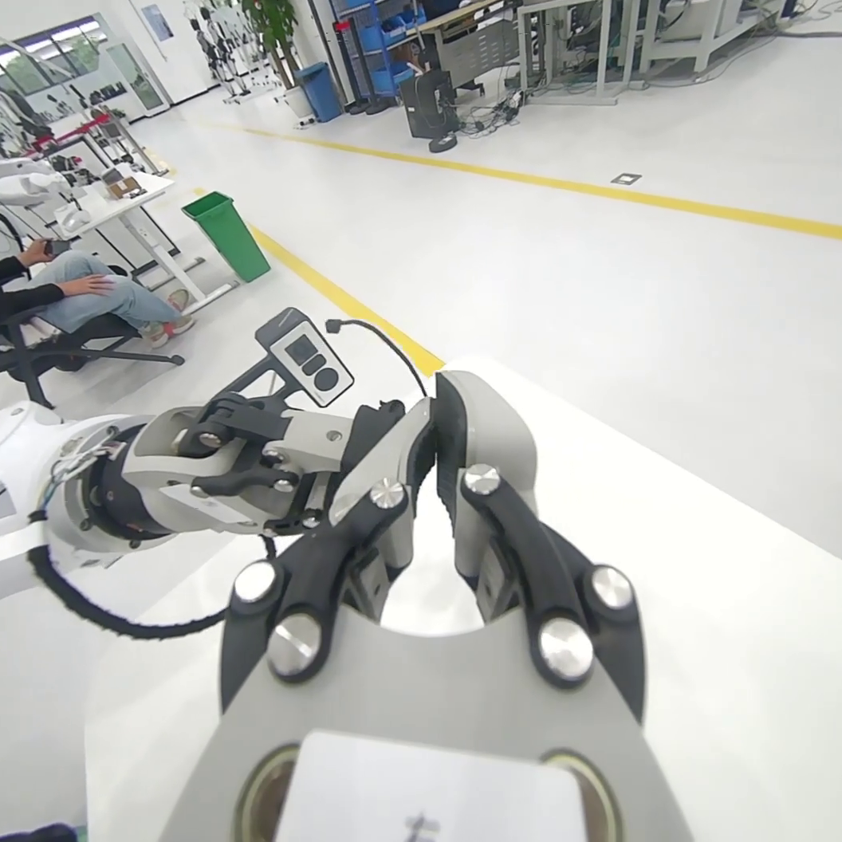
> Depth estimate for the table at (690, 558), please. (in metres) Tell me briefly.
Roughly 0.31 meters.
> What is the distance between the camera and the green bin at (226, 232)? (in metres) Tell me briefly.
It's roughly 2.10 meters from the lens.
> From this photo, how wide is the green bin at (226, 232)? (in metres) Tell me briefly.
About 0.23 meters across.
